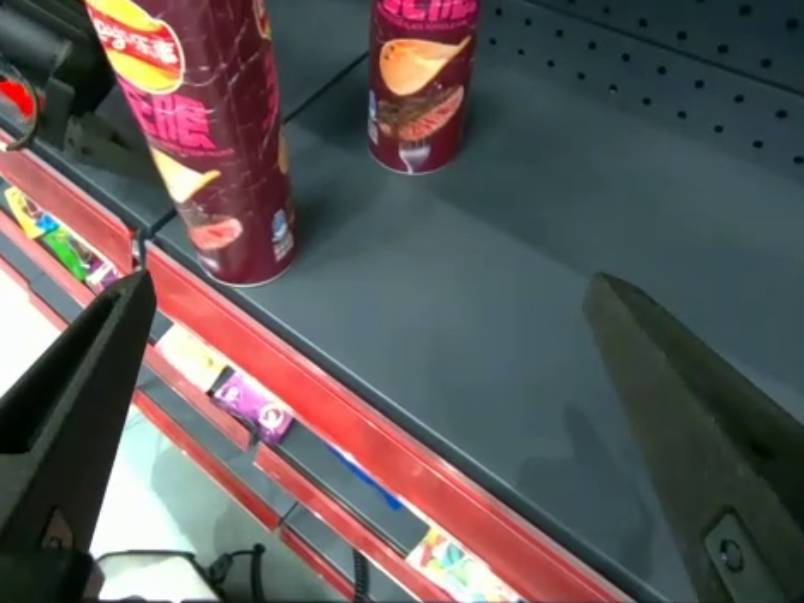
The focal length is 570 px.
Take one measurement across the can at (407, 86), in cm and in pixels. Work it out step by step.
Actual span ≈ 5.8 cm
Edges: (370, 85), (468, 88)
Apparent span = √((468 − 370)² + (88 − 85)²) = 98 px
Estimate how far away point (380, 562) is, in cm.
65.7
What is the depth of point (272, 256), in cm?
33.2
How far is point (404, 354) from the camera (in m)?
0.317
